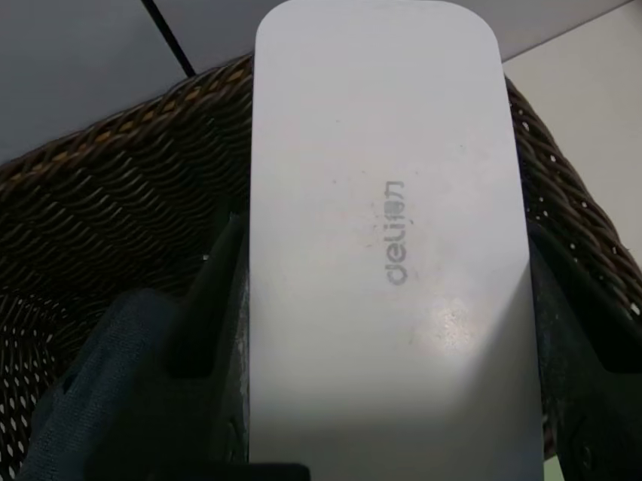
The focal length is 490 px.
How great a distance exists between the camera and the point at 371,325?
10.5 centimetres

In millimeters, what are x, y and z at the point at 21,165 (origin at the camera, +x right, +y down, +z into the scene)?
(-127, -32, 213)

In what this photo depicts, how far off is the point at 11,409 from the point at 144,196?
124mm

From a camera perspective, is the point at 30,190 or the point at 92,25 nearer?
the point at 92,25

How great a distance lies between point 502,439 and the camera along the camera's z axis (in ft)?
0.330

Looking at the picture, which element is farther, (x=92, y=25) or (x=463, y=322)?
(x=92, y=25)

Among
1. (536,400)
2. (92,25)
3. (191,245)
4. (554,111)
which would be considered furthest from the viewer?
(554,111)

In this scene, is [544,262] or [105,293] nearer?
[544,262]

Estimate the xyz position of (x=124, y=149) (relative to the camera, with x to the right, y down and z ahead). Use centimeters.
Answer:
(-8.7, -4.0, 22.1)

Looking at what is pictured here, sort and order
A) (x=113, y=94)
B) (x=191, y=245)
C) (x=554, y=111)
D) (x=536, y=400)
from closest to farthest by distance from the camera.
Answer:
(x=536, y=400) < (x=113, y=94) < (x=191, y=245) < (x=554, y=111)

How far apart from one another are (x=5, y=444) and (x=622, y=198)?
0.360 m

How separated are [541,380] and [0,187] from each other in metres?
0.220

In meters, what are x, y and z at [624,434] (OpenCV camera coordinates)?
(0.045, 0.029, 0.069)

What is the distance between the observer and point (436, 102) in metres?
0.119

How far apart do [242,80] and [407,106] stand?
0.397 ft

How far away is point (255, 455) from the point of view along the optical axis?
0.329 ft

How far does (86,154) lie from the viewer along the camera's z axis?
214 millimetres

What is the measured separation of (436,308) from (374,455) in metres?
0.034

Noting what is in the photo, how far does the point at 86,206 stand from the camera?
0.782ft

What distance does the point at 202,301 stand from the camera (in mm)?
97

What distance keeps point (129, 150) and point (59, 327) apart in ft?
0.430

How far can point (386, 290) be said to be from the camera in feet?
0.352

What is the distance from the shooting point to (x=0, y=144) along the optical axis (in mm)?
211
